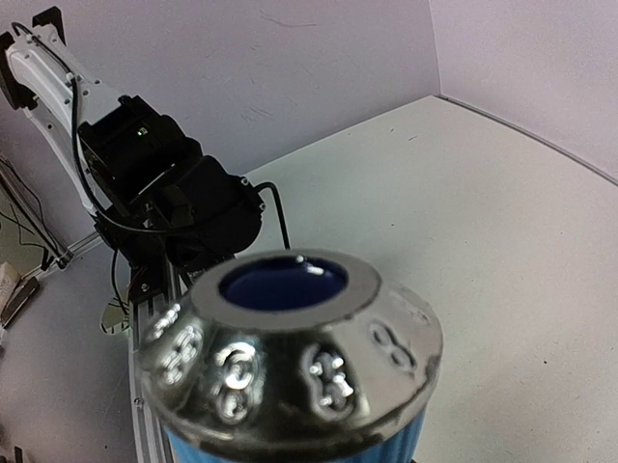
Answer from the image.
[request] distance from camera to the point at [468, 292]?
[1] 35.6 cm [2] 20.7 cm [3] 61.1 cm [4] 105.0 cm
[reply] 1
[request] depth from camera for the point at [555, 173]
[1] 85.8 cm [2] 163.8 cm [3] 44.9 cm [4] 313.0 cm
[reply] 3
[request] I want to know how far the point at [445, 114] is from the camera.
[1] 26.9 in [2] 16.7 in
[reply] 1
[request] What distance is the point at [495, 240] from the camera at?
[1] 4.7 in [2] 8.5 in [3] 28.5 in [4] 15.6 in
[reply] 4
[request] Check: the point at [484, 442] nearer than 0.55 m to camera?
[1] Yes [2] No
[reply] 1
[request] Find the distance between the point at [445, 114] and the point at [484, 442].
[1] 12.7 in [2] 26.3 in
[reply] 2
